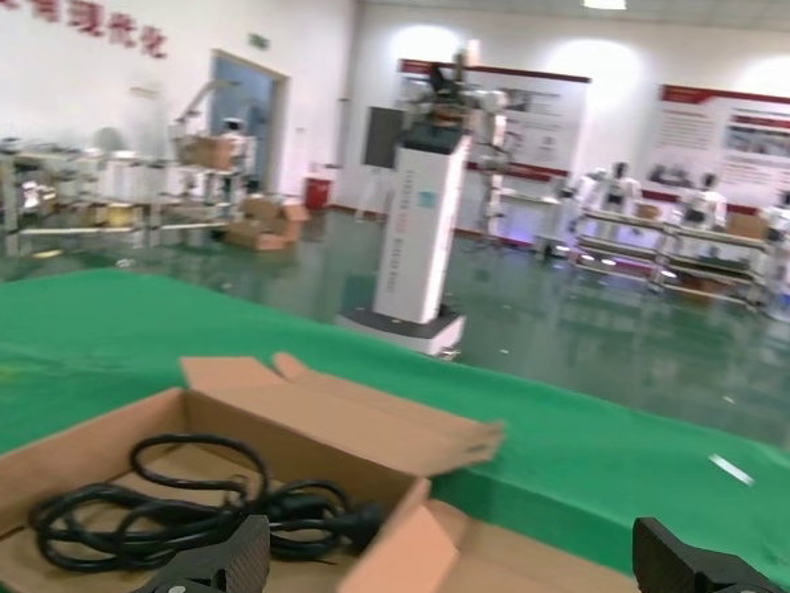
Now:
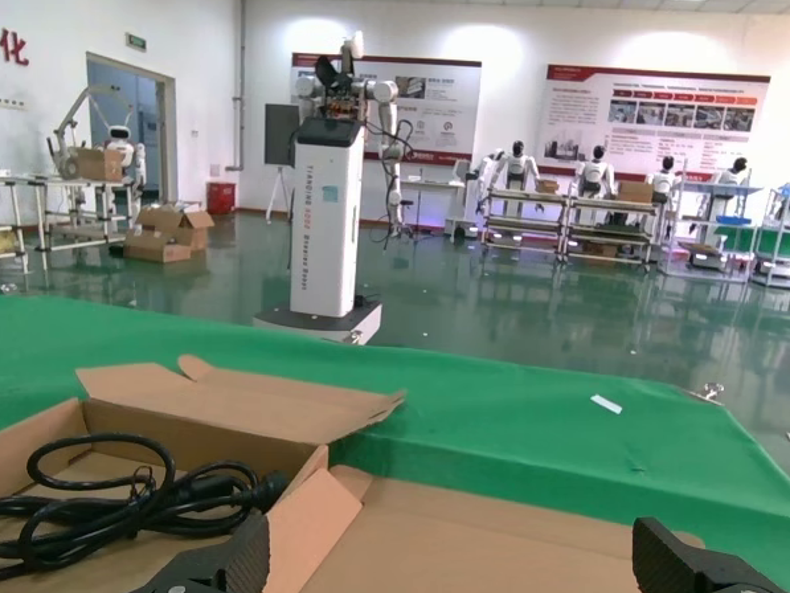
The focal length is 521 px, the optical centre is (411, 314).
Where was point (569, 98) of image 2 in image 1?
[682, 121]
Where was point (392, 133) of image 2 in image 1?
[495, 144]
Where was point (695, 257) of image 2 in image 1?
out of view
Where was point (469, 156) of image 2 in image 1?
[566, 173]
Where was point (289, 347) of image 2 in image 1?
[381, 356]
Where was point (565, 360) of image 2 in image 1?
[650, 398]
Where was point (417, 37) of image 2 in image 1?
[527, 50]
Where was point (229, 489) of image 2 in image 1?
[321, 511]
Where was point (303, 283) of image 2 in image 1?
[389, 286]
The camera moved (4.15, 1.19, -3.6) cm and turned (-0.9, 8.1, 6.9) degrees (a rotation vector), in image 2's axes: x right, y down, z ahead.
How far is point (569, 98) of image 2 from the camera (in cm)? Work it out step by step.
Same point in image 1: (682, 121)
Lens distortion: small
Without the rotation = (682, 121) rotated by (0.9, -8.1, -6.9) degrees = (572, 98)
Parallax in x = 572 - 569 = 3 px, too small to triangulate
Estimated depth ≈ 605.8 cm
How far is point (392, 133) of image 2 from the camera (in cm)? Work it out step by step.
Same point in image 1: (495, 144)
Lens distortion: small
Without the rotation = (495, 144) rotated by (0.9, -8.1, -6.9) degrees = (400, 132)
Parallax in x = 400 - 392 = 8 px, too small to triangulate
Estimated depth ≈ 267.2 cm
